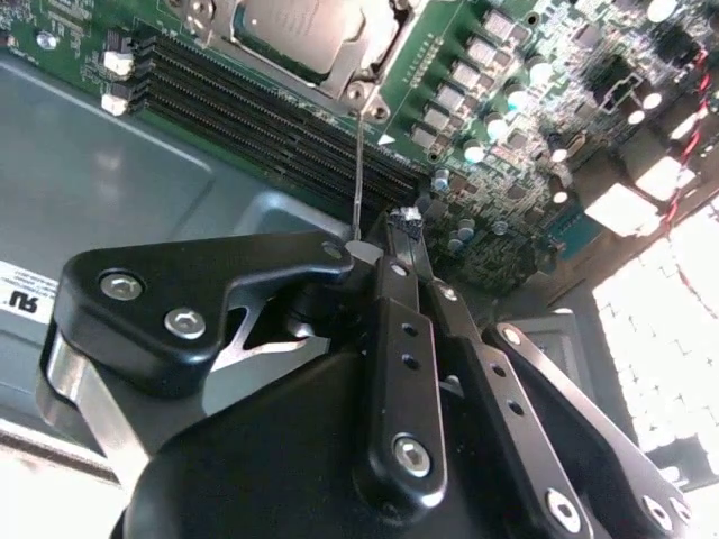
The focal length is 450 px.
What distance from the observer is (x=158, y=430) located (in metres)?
0.066

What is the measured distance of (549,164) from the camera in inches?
7.86

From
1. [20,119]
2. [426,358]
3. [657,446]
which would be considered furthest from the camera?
[20,119]

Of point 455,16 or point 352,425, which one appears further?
point 455,16

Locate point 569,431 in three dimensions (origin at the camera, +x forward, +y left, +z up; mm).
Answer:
(96, -46, -36)

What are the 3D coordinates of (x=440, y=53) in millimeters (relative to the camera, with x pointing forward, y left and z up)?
(175, -33, 85)

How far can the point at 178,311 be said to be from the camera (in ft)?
0.242

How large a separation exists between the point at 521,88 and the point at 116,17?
0.563 ft

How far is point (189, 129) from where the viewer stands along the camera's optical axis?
216 millimetres

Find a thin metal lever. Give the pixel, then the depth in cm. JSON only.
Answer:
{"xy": [360, 167], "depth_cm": 20.7}

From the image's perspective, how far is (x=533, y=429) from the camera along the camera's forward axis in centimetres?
7.9

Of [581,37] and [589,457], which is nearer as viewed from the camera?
[589,457]

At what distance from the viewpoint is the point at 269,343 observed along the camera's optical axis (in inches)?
4.18

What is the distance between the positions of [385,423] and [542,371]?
2.28 inches

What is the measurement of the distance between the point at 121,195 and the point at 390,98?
0.122 meters

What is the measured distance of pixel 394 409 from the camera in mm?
70

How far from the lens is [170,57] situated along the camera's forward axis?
0.628 ft

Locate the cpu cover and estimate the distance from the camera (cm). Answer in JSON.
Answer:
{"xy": [336, 70], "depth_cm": 17.8}

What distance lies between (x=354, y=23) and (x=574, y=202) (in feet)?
0.420
